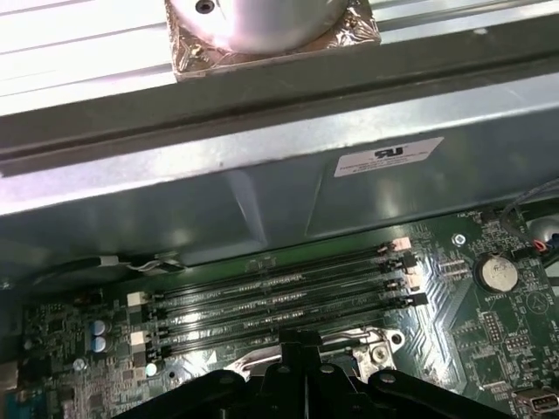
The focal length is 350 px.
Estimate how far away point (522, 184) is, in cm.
18.0
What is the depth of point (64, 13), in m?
0.28
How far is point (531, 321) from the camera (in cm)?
19.6
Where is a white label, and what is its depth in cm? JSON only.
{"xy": [362, 161], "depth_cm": 10.3}
